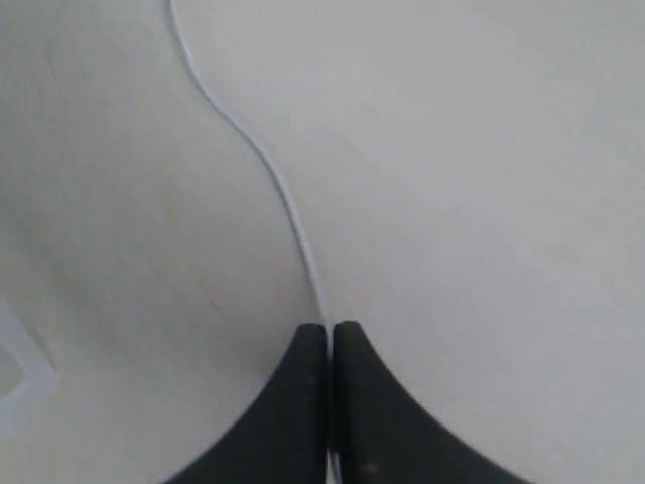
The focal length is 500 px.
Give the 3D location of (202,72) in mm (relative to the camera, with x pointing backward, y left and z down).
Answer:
(-179, 43, -54)

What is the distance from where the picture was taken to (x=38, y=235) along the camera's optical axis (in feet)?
0.528

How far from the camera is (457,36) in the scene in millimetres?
176

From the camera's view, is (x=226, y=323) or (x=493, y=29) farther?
(x=493, y=29)

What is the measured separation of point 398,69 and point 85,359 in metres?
0.136

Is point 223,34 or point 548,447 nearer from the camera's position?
point 548,447

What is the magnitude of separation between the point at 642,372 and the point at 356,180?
0.313 feet

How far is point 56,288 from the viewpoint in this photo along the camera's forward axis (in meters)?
0.154

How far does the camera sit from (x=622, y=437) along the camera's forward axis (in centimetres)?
12.9

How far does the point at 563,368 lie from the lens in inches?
5.35

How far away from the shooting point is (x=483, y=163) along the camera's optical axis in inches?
6.23

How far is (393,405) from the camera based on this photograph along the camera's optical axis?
0.263 ft

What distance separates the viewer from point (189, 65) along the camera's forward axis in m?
0.178

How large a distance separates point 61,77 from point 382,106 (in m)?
0.117

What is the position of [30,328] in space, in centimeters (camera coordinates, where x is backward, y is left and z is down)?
(-15.0, 8.7, 3.2)

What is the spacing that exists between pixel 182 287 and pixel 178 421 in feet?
0.123

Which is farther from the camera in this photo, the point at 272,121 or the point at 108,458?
the point at 272,121

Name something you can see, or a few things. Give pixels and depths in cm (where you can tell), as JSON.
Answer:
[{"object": "cable", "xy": [269, 166]}, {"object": "case", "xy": [15, 375], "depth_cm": 14.5}]
